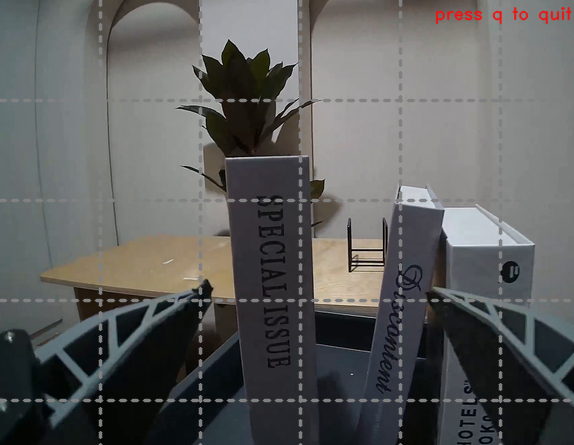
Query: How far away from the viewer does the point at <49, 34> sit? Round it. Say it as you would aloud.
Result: six feet
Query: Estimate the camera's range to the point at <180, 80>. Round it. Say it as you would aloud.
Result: six feet
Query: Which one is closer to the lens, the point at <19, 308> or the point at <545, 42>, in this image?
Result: the point at <545, 42>
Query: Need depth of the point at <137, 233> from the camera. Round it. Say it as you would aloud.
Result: seven feet
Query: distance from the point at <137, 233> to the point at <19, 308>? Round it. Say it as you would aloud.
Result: three feet
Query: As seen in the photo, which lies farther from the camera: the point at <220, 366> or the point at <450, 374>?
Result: the point at <220, 366>
